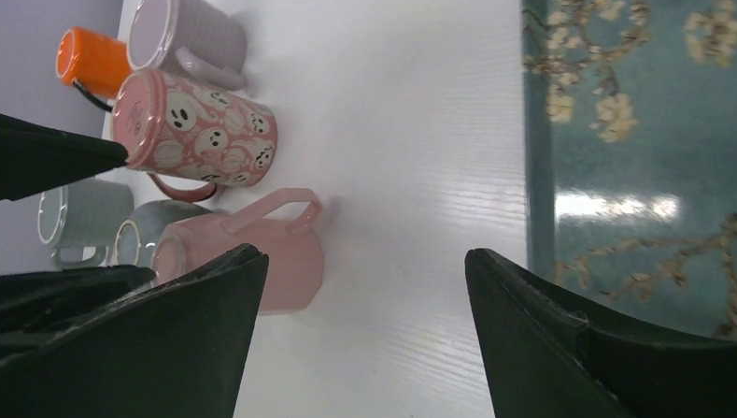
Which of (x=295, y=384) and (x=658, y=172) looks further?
(x=295, y=384)

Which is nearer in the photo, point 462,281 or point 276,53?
point 462,281

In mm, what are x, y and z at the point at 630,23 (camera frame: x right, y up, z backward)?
(141, 99, -212)

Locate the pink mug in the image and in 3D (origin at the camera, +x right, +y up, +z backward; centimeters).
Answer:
[287, 249], at (-6.5, -3.2, -32.5)

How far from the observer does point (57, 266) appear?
0.554 meters

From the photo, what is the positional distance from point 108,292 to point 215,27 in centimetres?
31.1

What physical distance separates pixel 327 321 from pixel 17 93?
65.9 centimetres

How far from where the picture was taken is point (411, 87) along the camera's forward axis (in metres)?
0.301

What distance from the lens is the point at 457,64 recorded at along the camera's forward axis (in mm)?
279

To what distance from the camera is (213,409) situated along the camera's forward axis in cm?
10.3

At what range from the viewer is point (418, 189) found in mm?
289

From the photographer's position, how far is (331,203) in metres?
0.340

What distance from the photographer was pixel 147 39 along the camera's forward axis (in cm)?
39.7

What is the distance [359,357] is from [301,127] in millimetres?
206

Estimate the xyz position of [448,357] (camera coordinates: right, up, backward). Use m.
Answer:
(0.052, -0.097, -0.263)

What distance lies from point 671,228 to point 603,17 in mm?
120

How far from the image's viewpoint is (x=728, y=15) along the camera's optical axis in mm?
187
